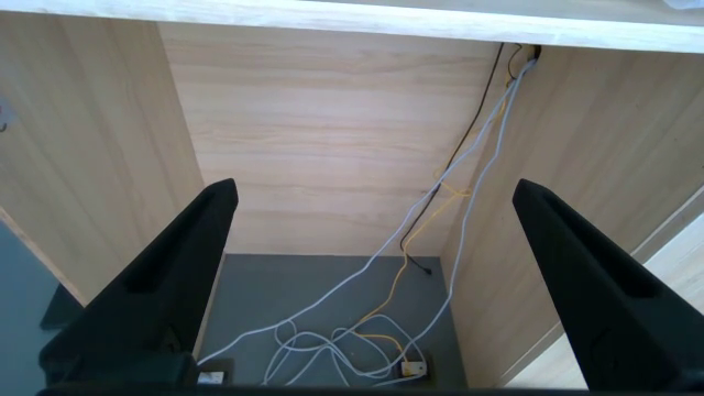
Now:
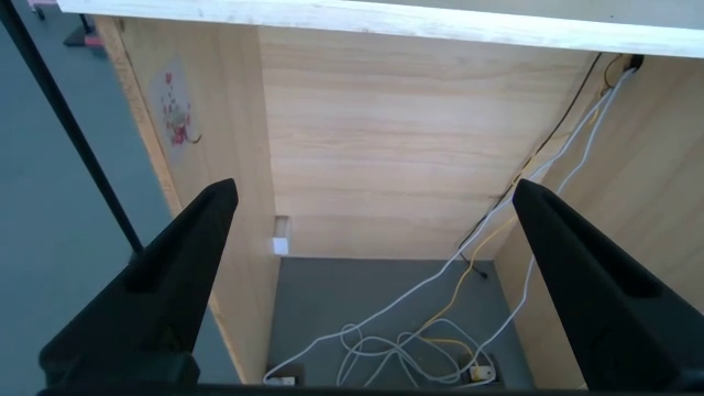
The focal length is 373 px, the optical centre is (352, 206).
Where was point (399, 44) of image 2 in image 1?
[300, 38]
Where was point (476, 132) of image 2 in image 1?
[395, 126]
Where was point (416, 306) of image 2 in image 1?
[355, 301]
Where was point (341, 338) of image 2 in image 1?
[274, 333]
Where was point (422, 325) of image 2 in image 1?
[359, 320]
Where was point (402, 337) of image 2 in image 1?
[336, 332]
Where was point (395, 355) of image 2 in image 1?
[327, 351]
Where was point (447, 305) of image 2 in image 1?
[386, 301]
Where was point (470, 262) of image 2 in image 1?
[415, 259]
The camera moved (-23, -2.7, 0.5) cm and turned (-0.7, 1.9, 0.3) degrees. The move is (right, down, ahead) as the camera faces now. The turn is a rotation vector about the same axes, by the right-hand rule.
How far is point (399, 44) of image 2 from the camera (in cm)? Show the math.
In image 1: (300, 38)
Lens distortion: small
Without the rotation = (300, 38) rotated by (0.7, -1.9, -0.3) degrees = (286, 32)
Parallax in x = 286 - 399 = -113 px
Pixels from centre = 286 - 352 = -66 px
Depth = (focal length * move right - pixels from centre * move ahead) / parallax = (373 * (-23) - (-66) * 0.5) / (-113) = (-8579 - (-33)) / (-113) = -8546 / (-113) = 75.6 cm
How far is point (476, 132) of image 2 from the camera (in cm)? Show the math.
In image 1: (395, 126)
Lens distortion: small
Without the rotation = (395, 126) rotated by (0.7, -1.9, -0.3) degrees = (382, 121)
Parallax in x = 382 - 476 = -94 px
Pixels from centre = 382 - 352 = 30 px
Depth = (focal length * move right - pixels from centre * move ahead) / parallax = (373 * (-23) - 30 * 0.5) / (-94) = (-8579 - 15) / (-94) = -8594 / (-94) = 91.4 cm
